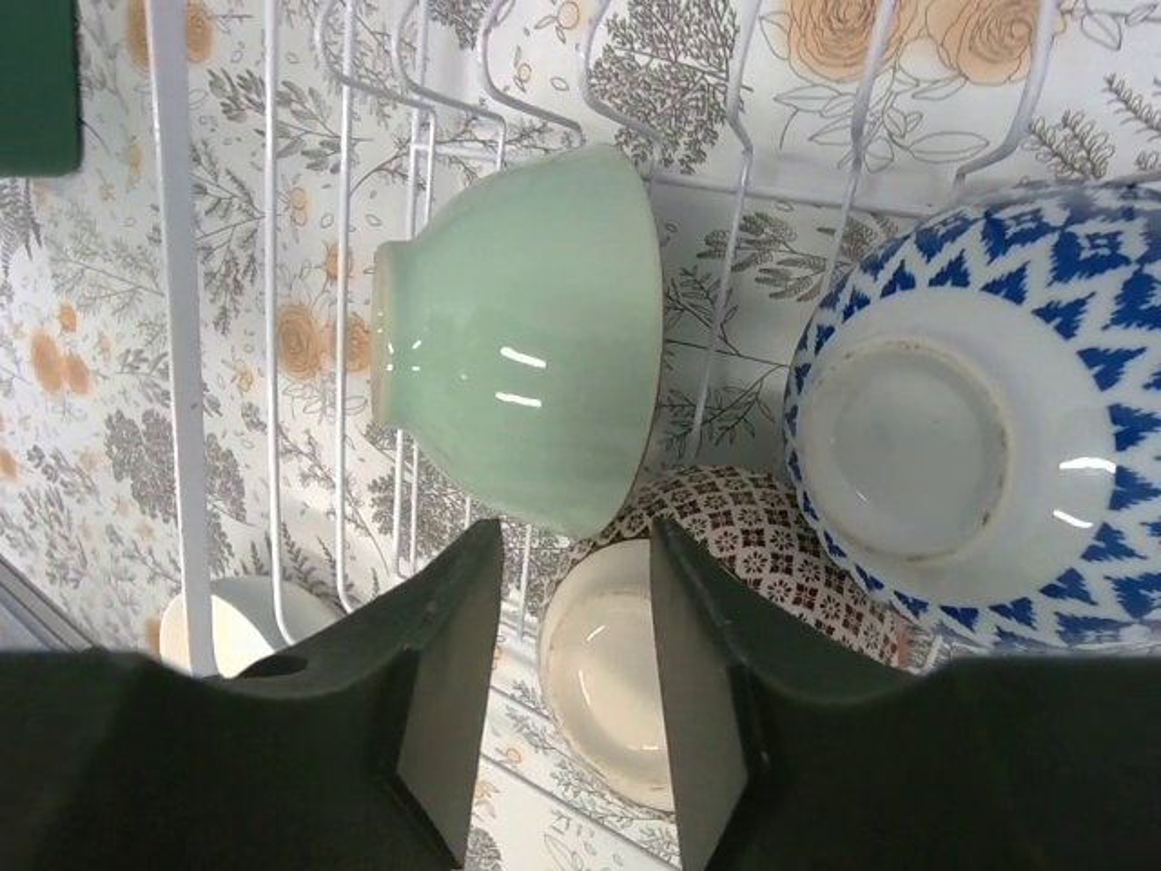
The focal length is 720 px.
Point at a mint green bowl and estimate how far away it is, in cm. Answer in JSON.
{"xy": [517, 313], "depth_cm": 17.2}
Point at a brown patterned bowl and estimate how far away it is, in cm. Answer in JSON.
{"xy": [599, 663], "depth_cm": 19.4}
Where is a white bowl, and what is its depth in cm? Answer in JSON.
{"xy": [247, 636], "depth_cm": 34.1}
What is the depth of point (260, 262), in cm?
36.9
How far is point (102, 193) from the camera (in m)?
0.426
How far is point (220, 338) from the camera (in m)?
0.401
